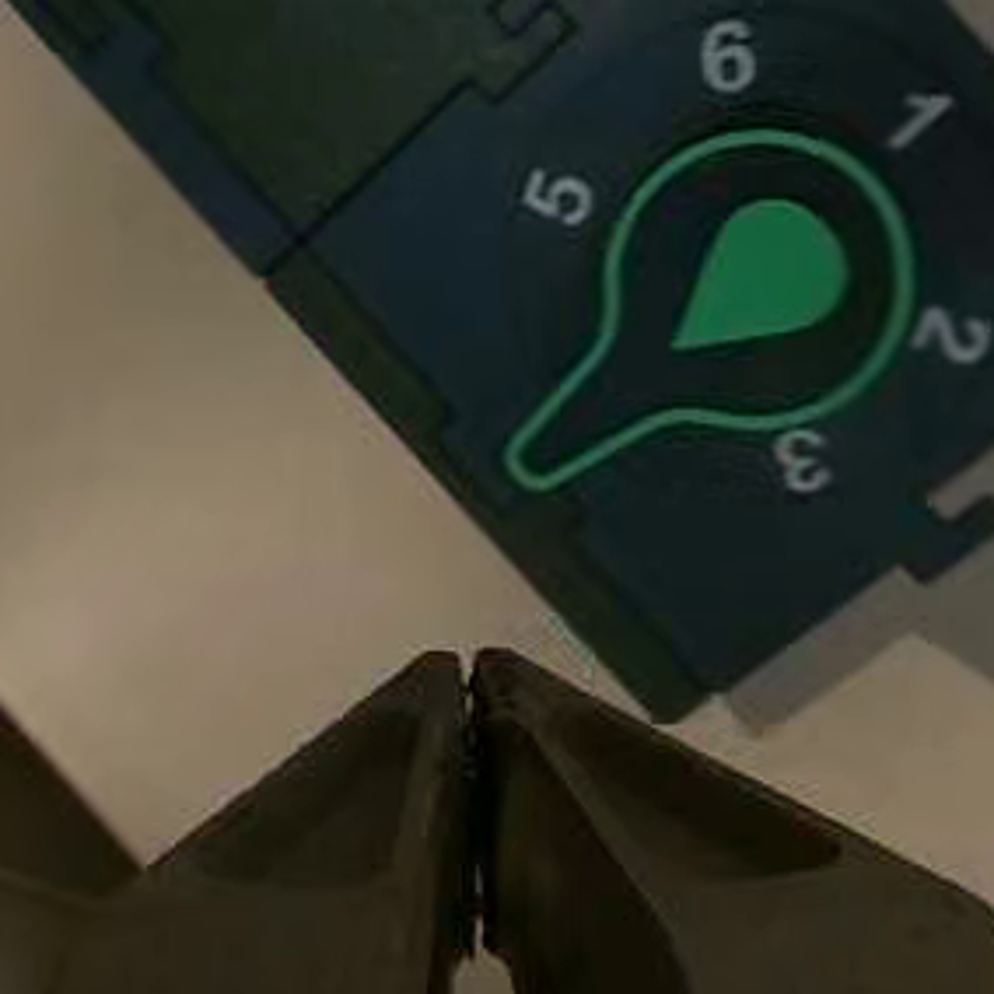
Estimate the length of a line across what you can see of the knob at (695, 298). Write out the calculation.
Real size ≈ 3.8 cm
Endpoints: (662, 164), (729, 429)
Apparent size = √((729 - 662)² + (429 - 164)²) = 273 px
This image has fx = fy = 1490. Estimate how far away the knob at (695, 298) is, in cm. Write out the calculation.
Depth = focal length × real size / apparent size = 1490 × 3.8 / 273 = 20.7 cm
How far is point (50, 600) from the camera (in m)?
0.36
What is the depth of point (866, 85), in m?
0.21
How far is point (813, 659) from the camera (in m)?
0.24
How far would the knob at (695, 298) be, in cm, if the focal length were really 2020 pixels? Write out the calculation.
Depth = focal length × real size / apparent size = 2020 × 3.8 / 273 = 28.1 cm
